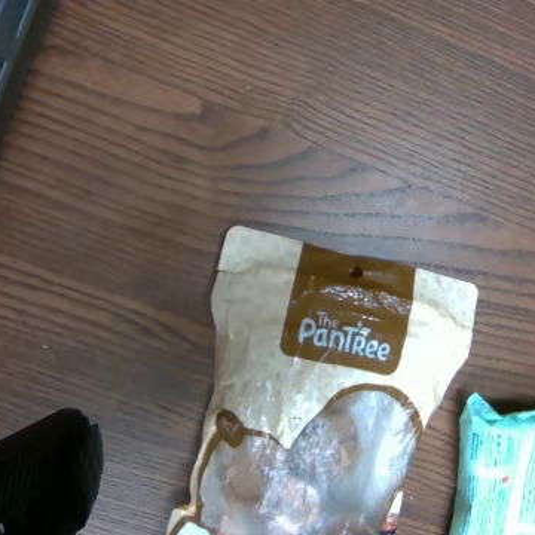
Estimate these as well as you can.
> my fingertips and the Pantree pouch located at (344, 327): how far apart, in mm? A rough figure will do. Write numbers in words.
one hundred seventy-five millimetres
